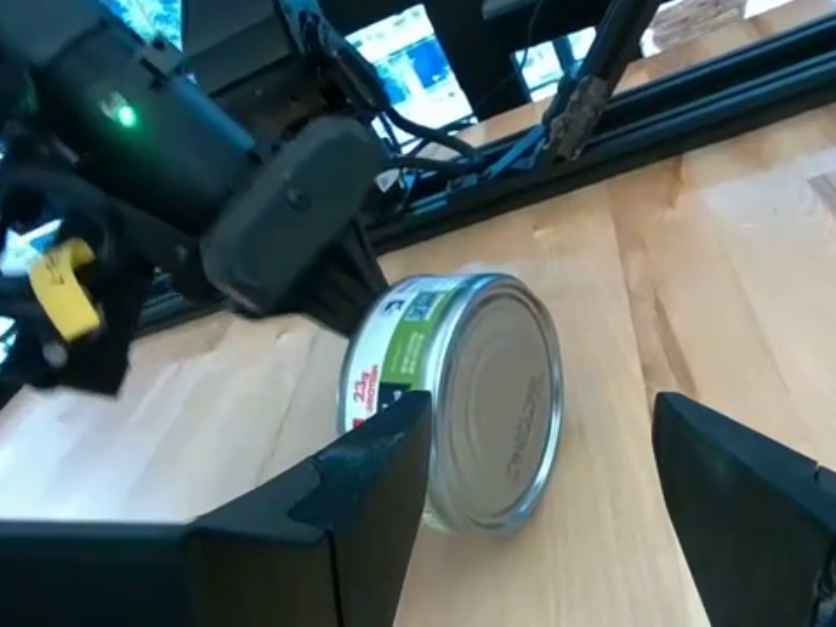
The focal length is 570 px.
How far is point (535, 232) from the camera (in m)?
0.329
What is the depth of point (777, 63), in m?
0.334
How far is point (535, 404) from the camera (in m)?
0.195
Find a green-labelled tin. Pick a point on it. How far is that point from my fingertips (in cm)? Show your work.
Where the fingertips would meet: at (546, 417), depth ≈ 11.0 cm
Green-labelled tin: at (462, 418), depth ≈ 15.8 cm
Ahead = object depth − fingertip depth = 15.8 − 11.0 = 4.8 cm
Right of the fingertips ≈ -1.9 cm
Down from the fingertips ≈ 0.9 cm
Straight-line distance = √(ahead² + right² + down²) = √(4.8² + (-1.9)² + 0.9²) = 5.2 cm
